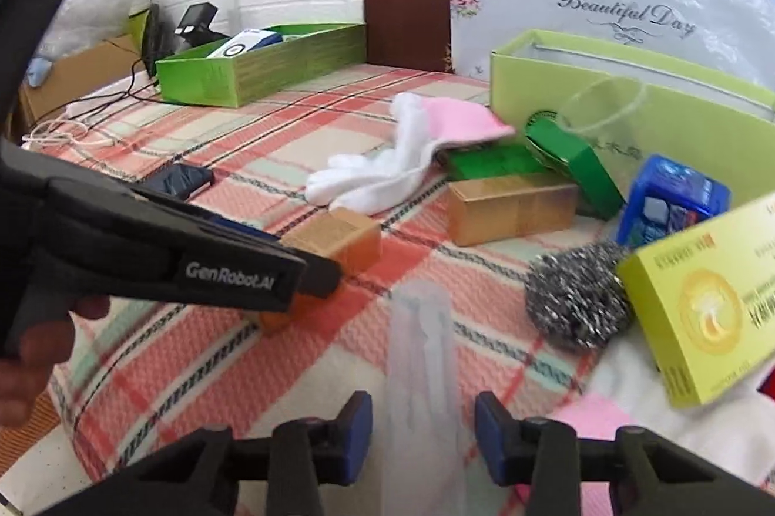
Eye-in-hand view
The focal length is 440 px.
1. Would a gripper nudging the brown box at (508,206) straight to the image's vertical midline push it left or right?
Left.
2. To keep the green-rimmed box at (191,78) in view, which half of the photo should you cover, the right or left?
Right.
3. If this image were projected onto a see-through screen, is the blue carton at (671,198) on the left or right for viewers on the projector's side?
Right.
